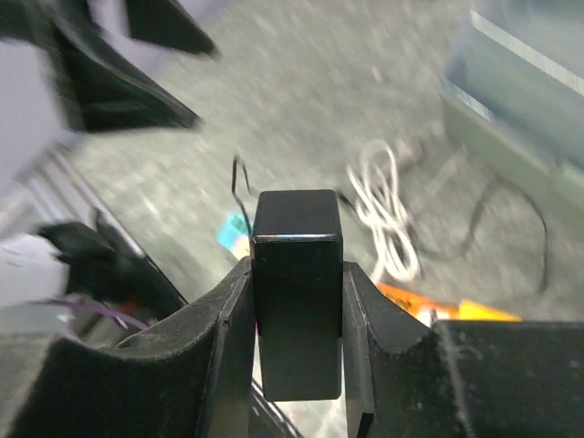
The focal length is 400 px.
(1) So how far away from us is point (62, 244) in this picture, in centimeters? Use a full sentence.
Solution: The depth of point (62, 244) is 46.3 centimeters.
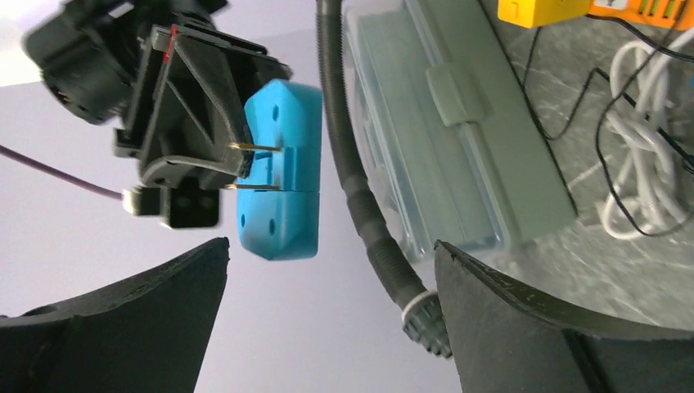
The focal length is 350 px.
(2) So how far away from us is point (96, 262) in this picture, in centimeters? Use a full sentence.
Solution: The depth of point (96, 262) is 71.8 centimeters.
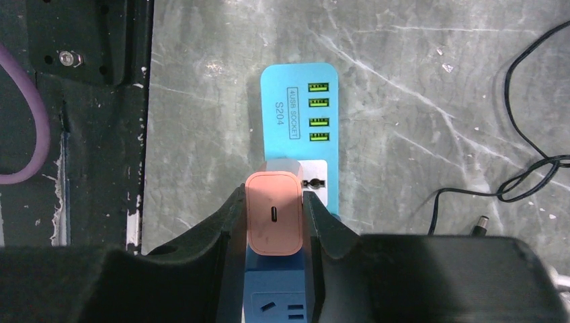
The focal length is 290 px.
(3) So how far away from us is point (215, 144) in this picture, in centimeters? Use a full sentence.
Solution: The depth of point (215, 144) is 22.6 centimeters.
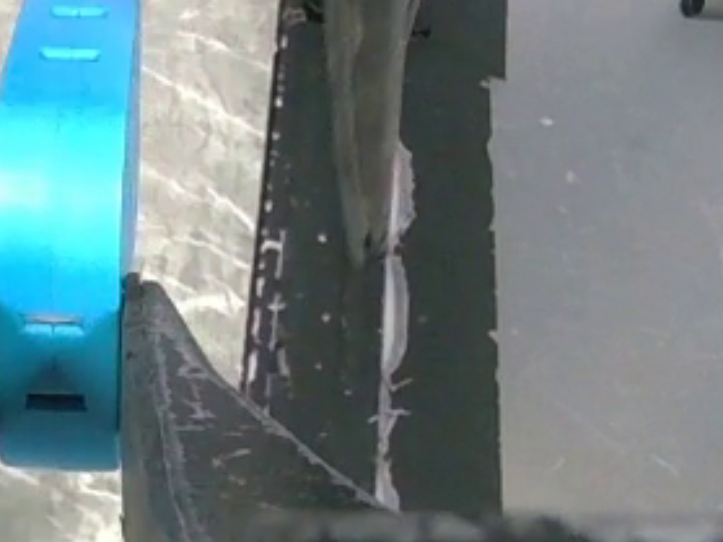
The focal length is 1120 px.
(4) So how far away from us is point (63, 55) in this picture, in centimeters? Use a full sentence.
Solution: The depth of point (63, 55) is 13.4 centimeters.
